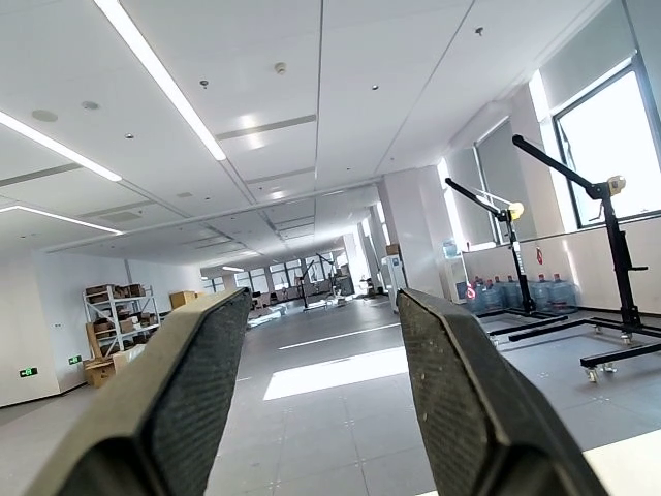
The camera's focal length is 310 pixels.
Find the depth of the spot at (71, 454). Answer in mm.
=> about 40 millimeters
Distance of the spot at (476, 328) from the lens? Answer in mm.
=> about 68 millimeters
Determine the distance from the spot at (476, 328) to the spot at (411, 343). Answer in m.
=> about 0.023 meters
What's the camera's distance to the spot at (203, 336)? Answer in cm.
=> about 6.7 centimeters
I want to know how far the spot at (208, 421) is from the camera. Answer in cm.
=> about 7.0 centimeters
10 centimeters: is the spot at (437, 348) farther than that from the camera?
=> no
